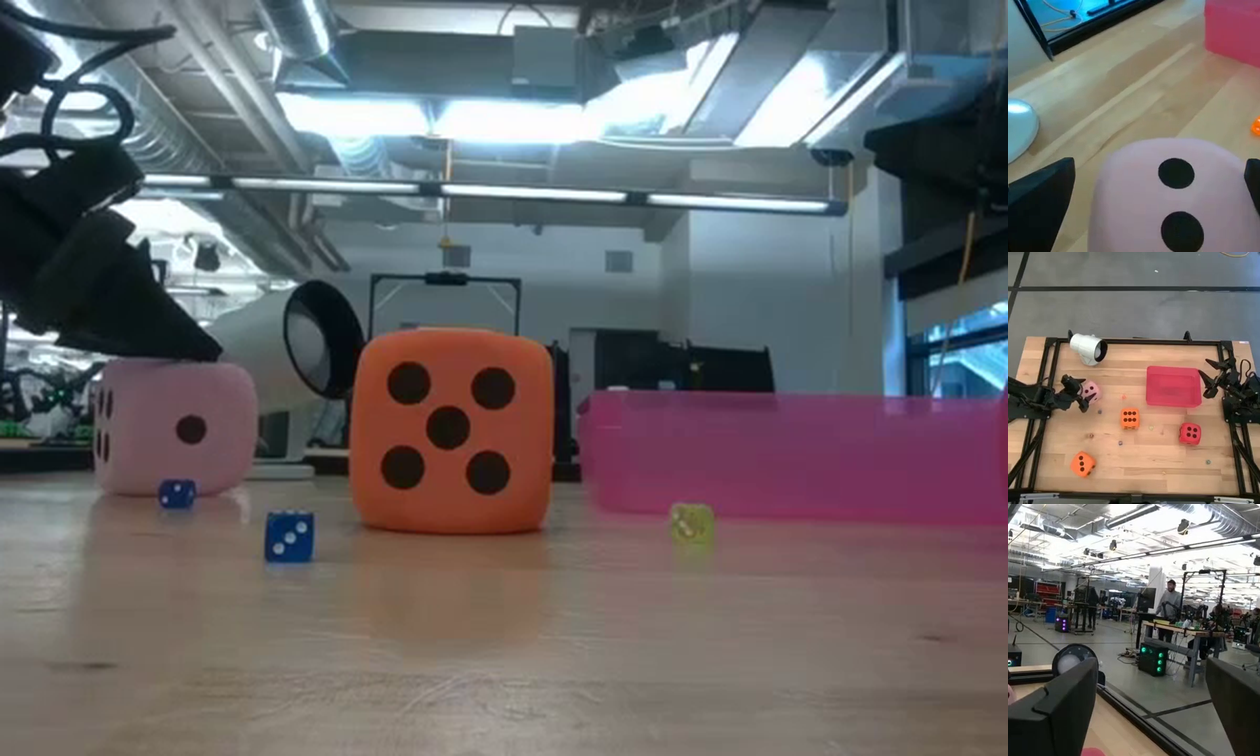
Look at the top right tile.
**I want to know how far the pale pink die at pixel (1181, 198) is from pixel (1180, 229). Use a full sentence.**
The pale pink die at pixel (1181, 198) and pixel (1180, 229) are 13 millimeters apart.

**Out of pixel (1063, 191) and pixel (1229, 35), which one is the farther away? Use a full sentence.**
From the camera's viewpoint, the farther of pixel (1063, 191) and pixel (1229, 35) is pixel (1229, 35).

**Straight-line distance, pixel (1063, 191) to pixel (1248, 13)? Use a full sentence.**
Measured point to point, pixel (1063, 191) and pixel (1248, 13) are 278 millimeters apart.

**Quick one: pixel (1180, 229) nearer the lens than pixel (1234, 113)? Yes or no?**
yes

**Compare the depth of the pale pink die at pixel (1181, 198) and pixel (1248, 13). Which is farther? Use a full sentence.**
Measured from the camera, the farther of the pale pink die at pixel (1181, 198) and pixel (1248, 13) is pixel (1248, 13).

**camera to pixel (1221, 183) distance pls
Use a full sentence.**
Pixel (1221, 183) sits 101 millimeters from the camera.

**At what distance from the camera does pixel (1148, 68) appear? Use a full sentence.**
From the viewpoint of this photo, pixel (1148, 68) is 317 millimeters away.

